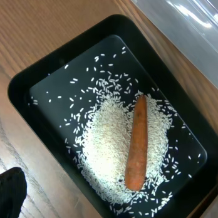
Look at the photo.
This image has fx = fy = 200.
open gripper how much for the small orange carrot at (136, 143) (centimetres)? A gripper closing on the small orange carrot at (136, 143) needs an opening of about 2.3 centimetres.
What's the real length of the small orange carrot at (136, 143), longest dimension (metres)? The physical length of the small orange carrot at (136, 143) comes to roughly 0.131 metres.
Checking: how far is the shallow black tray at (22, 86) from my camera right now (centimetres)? The distance from the camera to the shallow black tray at (22, 86) is 25.7 centimetres.
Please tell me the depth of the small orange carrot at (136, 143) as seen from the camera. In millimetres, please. The small orange carrot at (136, 143) sits 272 millimetres from the camera.
